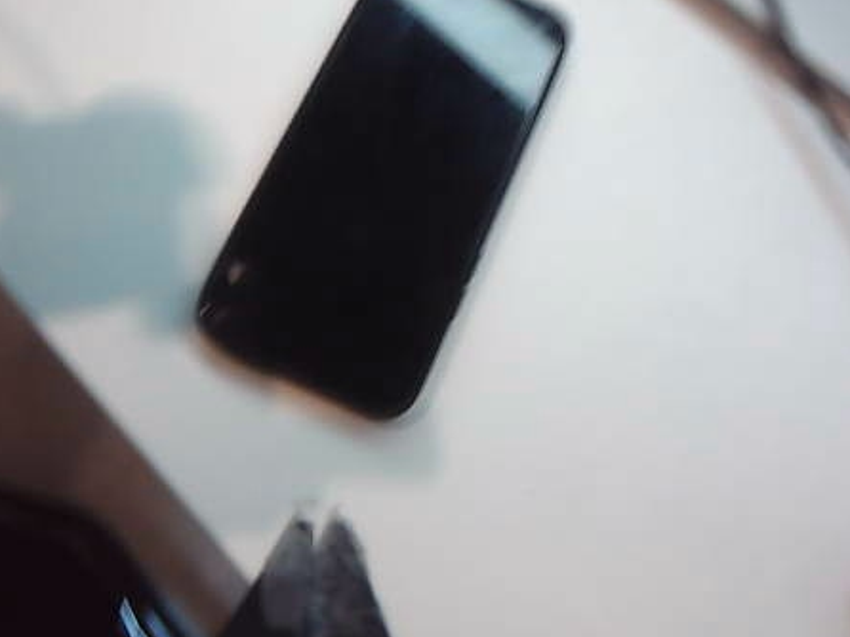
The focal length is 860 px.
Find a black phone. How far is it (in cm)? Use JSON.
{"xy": [342, 269], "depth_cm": 29.4}
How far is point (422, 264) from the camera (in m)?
0.295
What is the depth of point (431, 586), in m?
0.272
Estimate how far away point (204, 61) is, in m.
0.330
